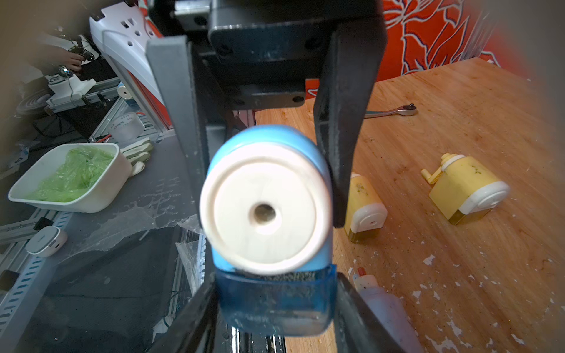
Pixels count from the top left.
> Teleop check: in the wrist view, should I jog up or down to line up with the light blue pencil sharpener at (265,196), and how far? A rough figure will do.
Offset is 2 in up.
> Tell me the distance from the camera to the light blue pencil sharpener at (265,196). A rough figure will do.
About 3 in.
